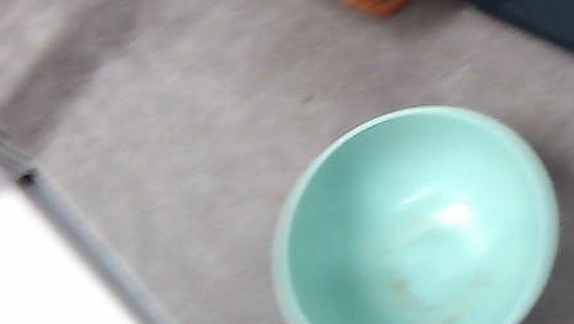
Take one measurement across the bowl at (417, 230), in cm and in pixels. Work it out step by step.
True size ≈ 12.6 cm
Edge pixels: (274, 241), (556, 241)
Size in the image = 556 − 274 = 282 px
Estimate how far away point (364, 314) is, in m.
0.29
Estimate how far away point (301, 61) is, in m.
0.38
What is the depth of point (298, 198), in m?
0.28
